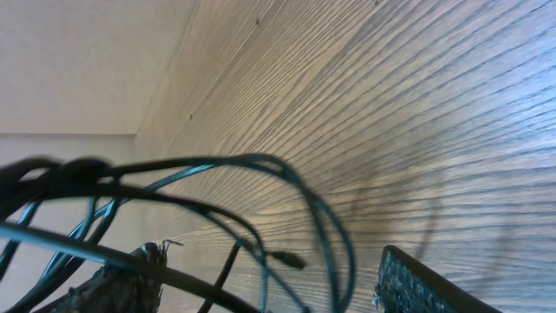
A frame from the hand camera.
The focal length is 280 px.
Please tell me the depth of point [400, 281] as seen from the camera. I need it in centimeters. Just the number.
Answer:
8.0
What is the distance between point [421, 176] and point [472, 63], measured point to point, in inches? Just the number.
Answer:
3.0
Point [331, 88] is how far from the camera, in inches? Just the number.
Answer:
10.1
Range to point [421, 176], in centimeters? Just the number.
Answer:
19.5
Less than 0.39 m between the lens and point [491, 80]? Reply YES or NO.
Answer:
YES.
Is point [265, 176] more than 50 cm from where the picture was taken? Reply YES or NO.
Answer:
NO.
